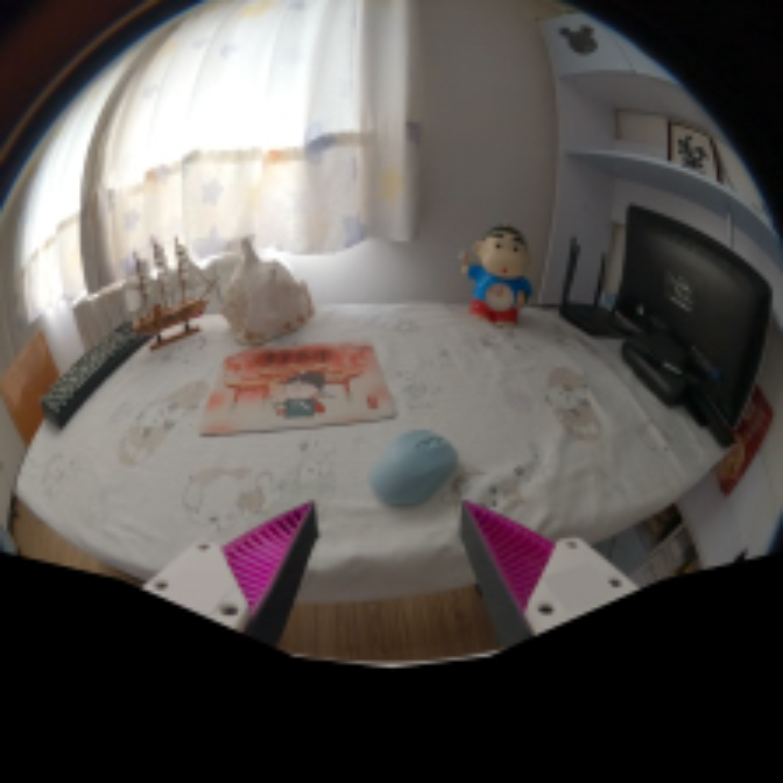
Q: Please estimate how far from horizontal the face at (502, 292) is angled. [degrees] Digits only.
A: 90
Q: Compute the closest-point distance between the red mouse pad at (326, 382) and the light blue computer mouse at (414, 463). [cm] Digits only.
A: 8.2
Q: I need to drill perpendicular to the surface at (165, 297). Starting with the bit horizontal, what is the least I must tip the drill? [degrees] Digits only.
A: 1
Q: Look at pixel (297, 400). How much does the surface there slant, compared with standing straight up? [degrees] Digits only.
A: 89
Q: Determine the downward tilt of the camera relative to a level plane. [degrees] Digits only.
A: 37
